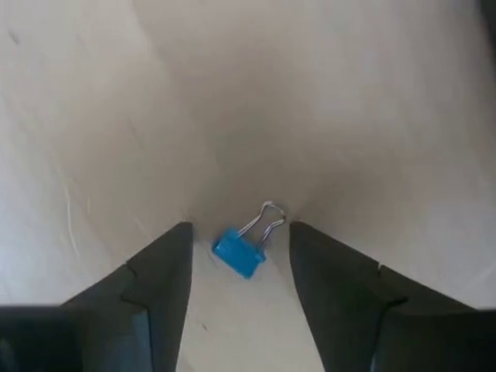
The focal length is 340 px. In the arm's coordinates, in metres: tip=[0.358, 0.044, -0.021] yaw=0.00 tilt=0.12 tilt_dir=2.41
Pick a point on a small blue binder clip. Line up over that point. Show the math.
Small blue binder clip: pixel (241, 251)
Where the gripper would land: (245, 243)
Gap right in the picture ≈ -0.002 m
Gap up in the picture ≈ 0.003 m
Picture right, in the arm's axes = (cos(yaw), sin(yaw)) = (cos(0.00), sin(0.00)) = (1.000, 0.000)
Picture up, in the arm's axes = (-sin(yaw), cos(yaw)) = (0.000, 1.000)
Move = gap right · picture right + gap up · picture up = -0.002 · (1.000, 0.000) + 0.003 · (0.000, 1.000) = (-0.002, 0.003) m
New position = tip + move = (0.358, 0.044) + (-0.002, 0.003) = (0.356, 0.047) m
Distance to move = √((-0.002)² + 0.003²) = 0.004 m
Lined up to begin with (within 0.02 m)? 0.004 < 0.02, so yes
